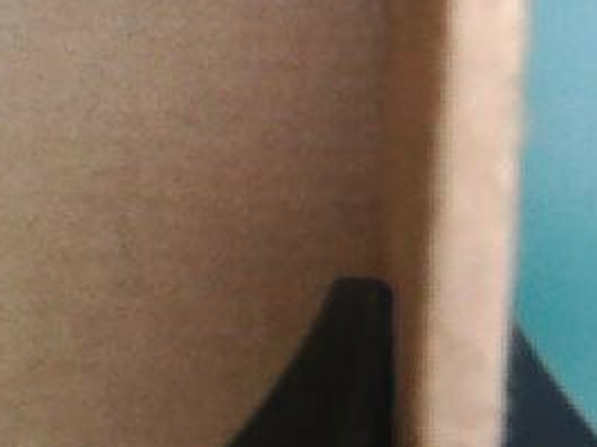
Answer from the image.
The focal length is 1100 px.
Please tell me the depth of the surface at (34, 318) as seen from the camera.
=> 16.8 centimetres.
Along the viewing direction, how far away is the surface at (300, 130)?
=> 16.1 centimetres.
If I drew a straight line from the surface at (287, 148) to the surface at (269, 309), how long would it be?
=> 2.4 centimetres.
